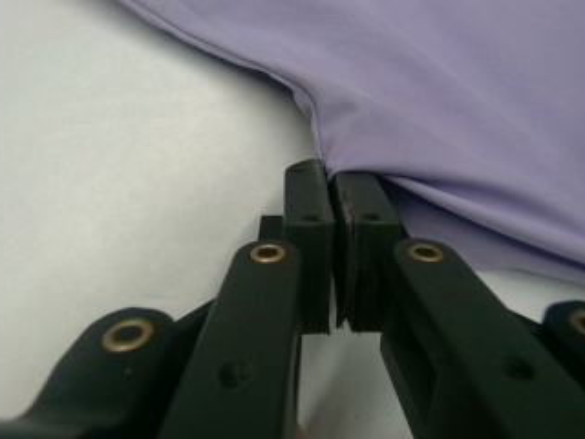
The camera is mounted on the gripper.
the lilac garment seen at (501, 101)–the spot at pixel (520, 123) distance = 0.011 m
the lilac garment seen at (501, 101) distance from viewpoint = 0.138 m
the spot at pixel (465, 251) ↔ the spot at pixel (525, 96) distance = 0.074 m
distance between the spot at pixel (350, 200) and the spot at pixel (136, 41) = 0.106 m
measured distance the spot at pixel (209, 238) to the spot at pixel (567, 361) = 0.084 m
